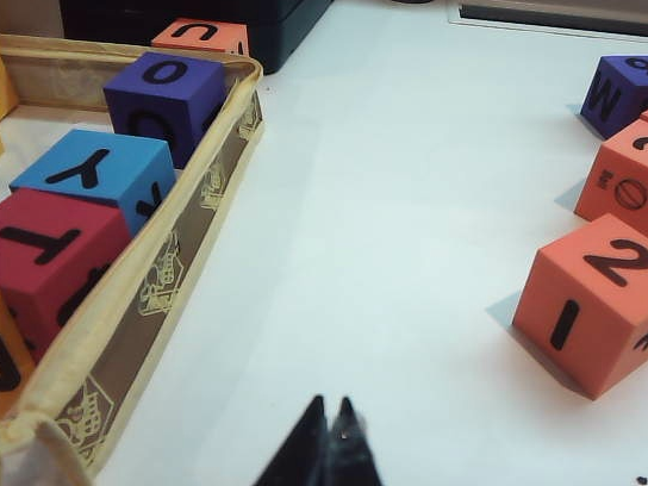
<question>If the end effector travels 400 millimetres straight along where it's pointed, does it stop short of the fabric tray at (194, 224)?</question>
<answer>No</answer>
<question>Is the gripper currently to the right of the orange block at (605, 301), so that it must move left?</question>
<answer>No</answer>
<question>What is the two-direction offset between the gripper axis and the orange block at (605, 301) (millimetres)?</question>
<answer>96 millimetres to the right, then 59 millimetres down</answer>
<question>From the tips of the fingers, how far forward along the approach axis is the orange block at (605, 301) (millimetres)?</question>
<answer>104 millimetres</answer>
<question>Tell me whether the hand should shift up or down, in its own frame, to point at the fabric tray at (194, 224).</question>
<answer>Down</answer>
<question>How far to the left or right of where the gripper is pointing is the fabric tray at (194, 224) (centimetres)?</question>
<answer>8.6 centimetres to the left</answer>
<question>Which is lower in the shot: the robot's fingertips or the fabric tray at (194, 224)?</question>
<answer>The robot's fingertips</answer>
